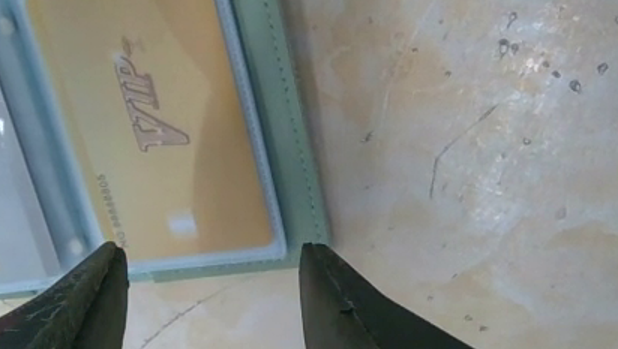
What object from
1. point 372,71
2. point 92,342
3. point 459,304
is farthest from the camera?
point 459,304

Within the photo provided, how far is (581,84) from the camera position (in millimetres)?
175

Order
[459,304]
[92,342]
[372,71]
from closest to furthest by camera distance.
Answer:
[92,342], [372,71], [459,304]

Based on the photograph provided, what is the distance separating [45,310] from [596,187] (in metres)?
0.15

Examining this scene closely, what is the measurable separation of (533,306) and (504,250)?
2.0cm

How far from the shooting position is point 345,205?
0.19 meters

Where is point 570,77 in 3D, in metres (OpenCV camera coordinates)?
(0.067, -0.025, 0.175)

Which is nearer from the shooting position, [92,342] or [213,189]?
[92,342]

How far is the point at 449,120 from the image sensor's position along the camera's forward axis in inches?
7.17

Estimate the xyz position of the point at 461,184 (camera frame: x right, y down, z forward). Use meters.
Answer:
(0.042, 0.003, 0.188)

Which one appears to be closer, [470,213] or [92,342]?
[92,342]

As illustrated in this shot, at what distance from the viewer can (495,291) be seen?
0.20 meters

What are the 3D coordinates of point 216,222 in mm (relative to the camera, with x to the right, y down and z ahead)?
(-28, 14, 192)

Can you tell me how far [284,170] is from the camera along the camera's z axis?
0.615 feet

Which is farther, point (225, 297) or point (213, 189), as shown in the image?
point (225, 297)

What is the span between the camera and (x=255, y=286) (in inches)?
8.17

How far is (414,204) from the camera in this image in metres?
0.19

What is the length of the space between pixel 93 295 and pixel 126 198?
3.48 inches

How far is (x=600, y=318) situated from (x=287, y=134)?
105 millimetres

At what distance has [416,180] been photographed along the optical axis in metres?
0.19

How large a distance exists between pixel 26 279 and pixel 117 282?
93mm

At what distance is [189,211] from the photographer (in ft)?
0.63

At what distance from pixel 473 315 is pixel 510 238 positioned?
0.03 metres
